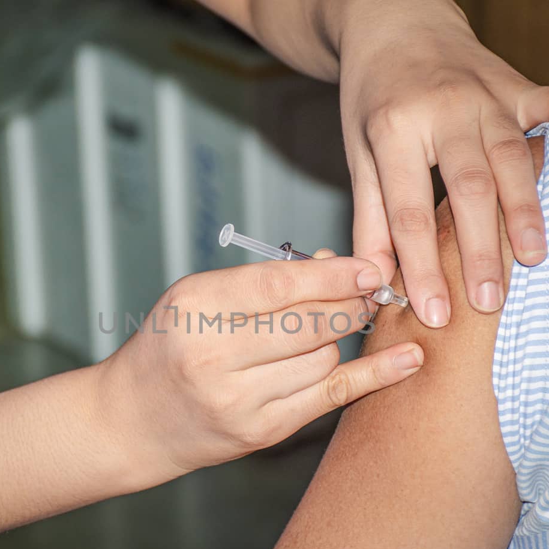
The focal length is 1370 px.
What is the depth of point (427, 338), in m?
0.428
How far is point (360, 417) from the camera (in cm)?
43.8
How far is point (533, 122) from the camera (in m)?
0.438
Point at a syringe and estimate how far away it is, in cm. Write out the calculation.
Location: (297, 255)
Endpoints: (222, 232), (407, 303)
Size in pixels = sqrt((407 - 222)^2 + (303 - 232)^2) = 198 px
Physical size ≈ 6.3 cm
Distance from the camera = focal length * physical size / size in pixels = 1370 * 6.3 / 198 = 43.6 cm
